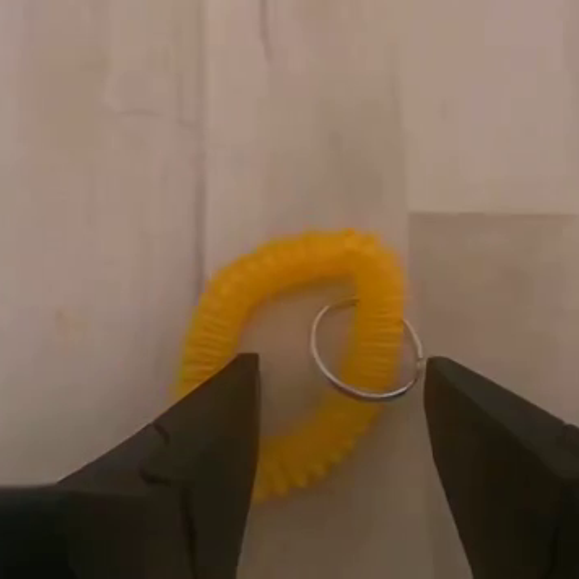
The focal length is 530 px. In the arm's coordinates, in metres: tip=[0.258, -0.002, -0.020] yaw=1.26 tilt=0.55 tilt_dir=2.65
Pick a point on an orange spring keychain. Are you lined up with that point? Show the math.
Orange spring keychain: at (290, 366)
Where the gripper would land: (348, 379)
Error right in the picture ≈ -0.012 m
Error up in the picture ≈ 0.002 m
Picture right, in the arm's axes = (cos(yaw), sin(yaw)) = (cos(1.26), sin(1.26)) = (0.306, 0.952)
Picture up, in the arm's axes = (-sin(yaw), cos(yaw)) = (-0.952, 0.306)
Move = error right · picture right + error up · picture up = -0.012 · (0.306, 0.952) + 0.002 · (-0.952, 0.306) = (-0.006, -0.011) m
New position = tip + move = (0.258, -0.002) + (-0.006, -0.011) = (0.252, -0.013) m
Length of the move = √((-0.006)² + (-0.011)²) = 0.013 m
Lined up (within 0.02 m)? 0.013 < 0.02, so yes
